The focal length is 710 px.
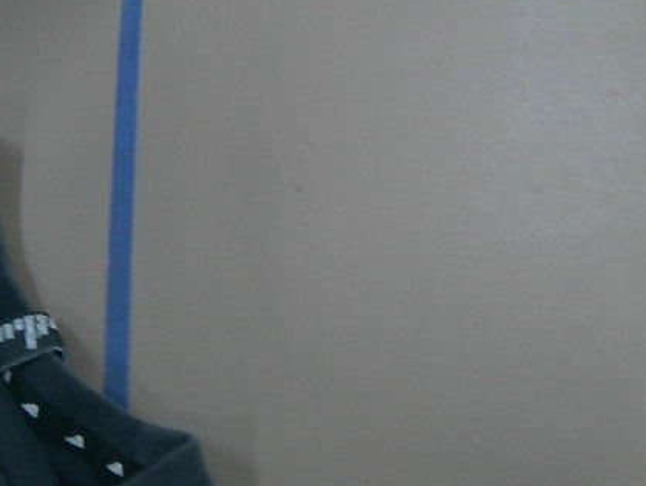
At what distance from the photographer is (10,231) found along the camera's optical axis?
0.993 ft

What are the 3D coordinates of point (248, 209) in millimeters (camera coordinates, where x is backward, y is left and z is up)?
(-289, 30, 13)

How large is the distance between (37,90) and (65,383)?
0.140 meters

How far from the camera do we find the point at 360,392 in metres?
0.254

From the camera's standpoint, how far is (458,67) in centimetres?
29.9

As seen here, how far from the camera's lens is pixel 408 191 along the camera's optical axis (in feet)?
0.923

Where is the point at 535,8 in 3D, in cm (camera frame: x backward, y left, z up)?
(-30.4, -9.0, 9.8)

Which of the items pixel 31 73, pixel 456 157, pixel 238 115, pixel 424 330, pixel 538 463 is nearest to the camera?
pixel 538 463

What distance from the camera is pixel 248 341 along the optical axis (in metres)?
0.268

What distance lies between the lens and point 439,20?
0.309 m

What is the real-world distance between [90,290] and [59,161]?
0.062 meters

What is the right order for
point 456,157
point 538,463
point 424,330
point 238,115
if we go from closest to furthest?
point 538,463 < point 424,330 < point 456,157 < point 238,115

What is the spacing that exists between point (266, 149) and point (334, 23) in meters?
0.066

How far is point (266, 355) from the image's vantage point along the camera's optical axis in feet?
0.869

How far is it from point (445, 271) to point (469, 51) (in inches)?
3.85

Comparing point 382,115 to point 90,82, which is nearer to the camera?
point 382,115

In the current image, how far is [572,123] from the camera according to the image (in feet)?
0.926

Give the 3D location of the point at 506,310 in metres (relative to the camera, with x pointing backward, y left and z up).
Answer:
(-0.258, -0.067, -0.024)

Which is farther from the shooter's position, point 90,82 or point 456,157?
point 90,82

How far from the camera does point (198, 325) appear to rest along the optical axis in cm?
27.4

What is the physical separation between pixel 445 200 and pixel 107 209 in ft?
0.455

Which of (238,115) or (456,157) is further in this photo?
(238,115)

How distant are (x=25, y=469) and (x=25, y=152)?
140 millimetres
